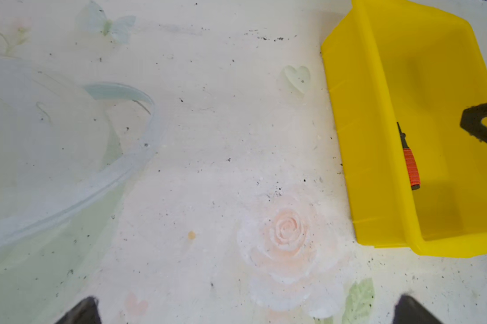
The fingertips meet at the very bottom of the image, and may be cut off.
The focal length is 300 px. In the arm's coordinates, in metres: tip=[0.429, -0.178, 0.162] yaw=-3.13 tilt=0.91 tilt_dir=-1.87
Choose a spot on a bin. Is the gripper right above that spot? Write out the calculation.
Bin: pixel (364, 129)
Spot straight below the gripper: (174, 296)
Offset right in the picture ≈ 0.160 m
Offset up in the picture ≈ 0.132 m
Picture right, in the arm's axes = (cos(yaw), sin(yaw)) = (cos(-3.13), sin(-3.13)) = (-1.000, -0.012)
Picture up, in the arm's axes = (-sin(yaw), cos(yaw)) = (0.012, -1.000)
Move = offset right × picture right + offset up × picture up = 0.160 × (-1.000, -0.012) + 0.132 × (0.012, -1.000) = (-0.158, -0.134) m
Target = tip + move = (0.429, -0.178) + (-0.158, -0.134) = (0.271, -0.312) m
Length of the move = √((-0.158)² + (-0.134)²) = 0.207 m
Lined up (within 0.02 m)? 0.207 ≥ 0.02, so no
